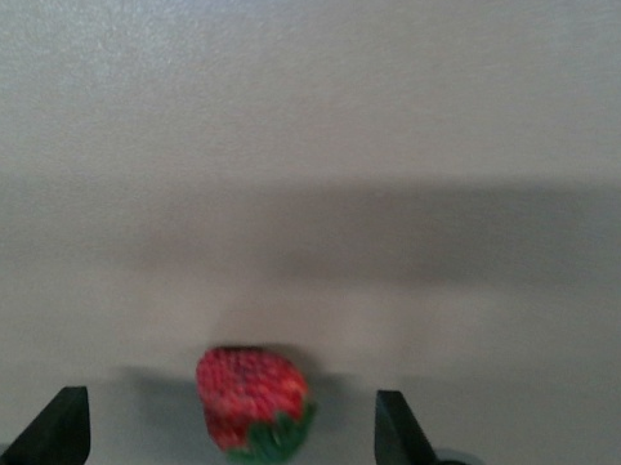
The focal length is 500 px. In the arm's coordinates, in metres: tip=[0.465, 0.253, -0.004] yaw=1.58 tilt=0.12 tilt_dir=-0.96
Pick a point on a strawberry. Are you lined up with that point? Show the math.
Strawberry: at (259, 411)
Going straight down, the gripper lands at: (237, 401)
Offset right in the image ≈ 0.009 m
Offset up in the image ≈ 0.007 m
Image right, in the arm's axes = (cos(yaw), sin(yaw)) = (cos(1.58), sin(1.58)) = (-0.009, 1.000)
Image up, in the arm's axes = (-sin(yaw), cos(yaw)) = (-1.000, -0.009)
Move = offset right × image right + offset up × image up = 0.009 × (-0.009, 1.000) + 0.007 × (-1.000, -0.009) = (-0.007, 0.009) m
Target = tip + move = (0.465, 0.253) + (-0.007, 0.009) = (0.458, 0.262) m
Length of the move = √((-0.007)² + 0.009²) = 0.011 m
Lined up (within 0.02 m)? 0.011 < 0.02, so yes
